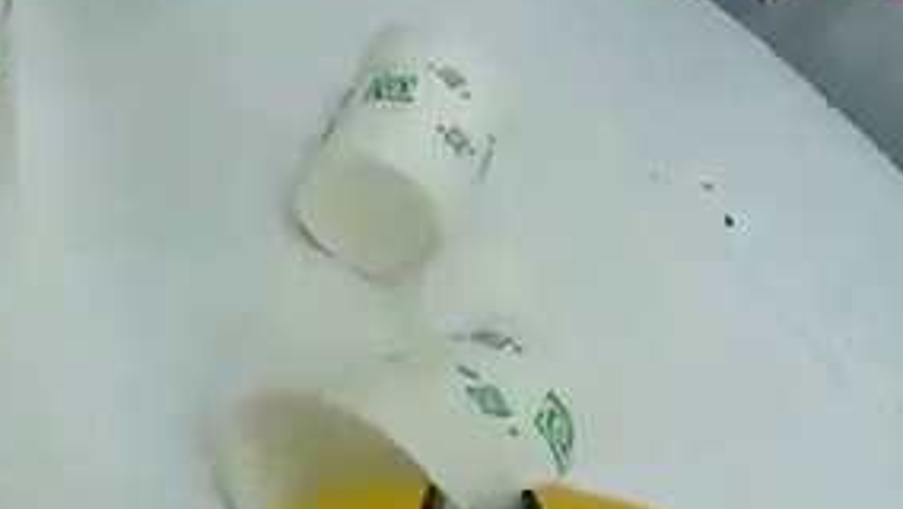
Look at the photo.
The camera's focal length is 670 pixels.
### narrower than 9.2 centimetres, the white paper cup at pixel <411, 141>? True or false?
true

### Estimate the physical length of the white paper cup at pixel <411, 141> from the picture. Report lengths in cm.
~9.5 centimetres

### Estimate the camera's range to the white paper cup at pixel <411, 141>. Report lengths in cm.
~21.9 centimetres

